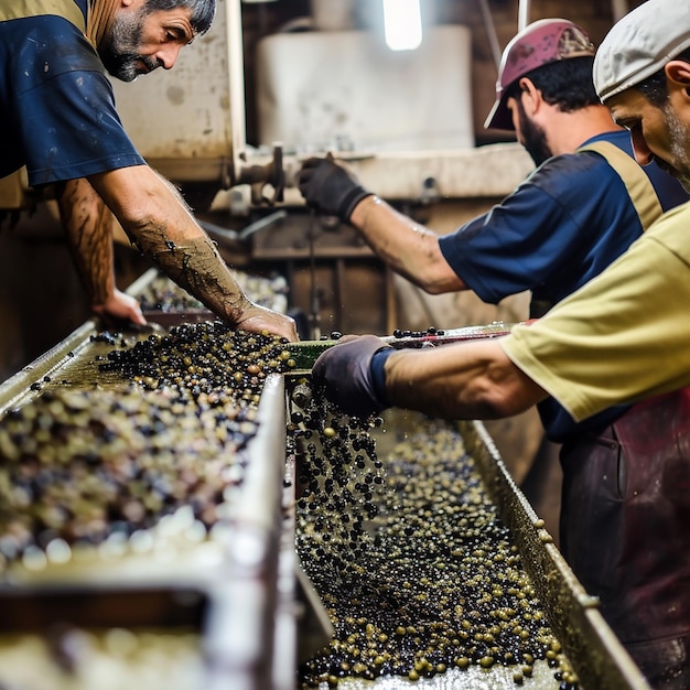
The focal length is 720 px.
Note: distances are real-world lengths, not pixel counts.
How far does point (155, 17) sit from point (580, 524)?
8.29 feet

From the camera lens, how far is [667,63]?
210 centimetres

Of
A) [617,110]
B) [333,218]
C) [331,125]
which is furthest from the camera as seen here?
[331,125]

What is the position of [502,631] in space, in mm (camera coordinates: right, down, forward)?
(492, 897, 2270)

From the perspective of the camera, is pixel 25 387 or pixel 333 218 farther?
pixel 333 218

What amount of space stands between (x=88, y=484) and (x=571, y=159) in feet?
7.67

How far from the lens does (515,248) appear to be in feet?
9.62

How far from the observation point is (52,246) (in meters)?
5.02

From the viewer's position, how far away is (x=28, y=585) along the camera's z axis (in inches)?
35.4

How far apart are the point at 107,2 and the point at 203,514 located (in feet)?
7.74

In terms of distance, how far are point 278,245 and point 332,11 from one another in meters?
2.70

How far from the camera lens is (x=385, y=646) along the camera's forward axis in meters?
2.22

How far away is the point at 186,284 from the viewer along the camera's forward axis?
2633mm

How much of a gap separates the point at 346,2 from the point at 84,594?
685 cm

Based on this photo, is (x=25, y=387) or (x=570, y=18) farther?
(x=570, y=18)

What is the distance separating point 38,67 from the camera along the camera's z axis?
2.36 metres

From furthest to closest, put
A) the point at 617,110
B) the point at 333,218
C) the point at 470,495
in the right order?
the point at 333,218 → the point at 470,495 → the point at 617,110

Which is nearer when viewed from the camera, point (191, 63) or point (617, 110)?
point (617, 110)

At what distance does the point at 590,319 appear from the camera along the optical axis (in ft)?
5.74

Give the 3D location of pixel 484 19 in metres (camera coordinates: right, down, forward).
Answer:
(1.41, -3.28, 7.30)

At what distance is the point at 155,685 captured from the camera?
34.0 inches

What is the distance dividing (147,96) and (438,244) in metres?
1.99

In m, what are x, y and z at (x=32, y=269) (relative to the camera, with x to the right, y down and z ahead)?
(-2.00, -0.48, 4.63)
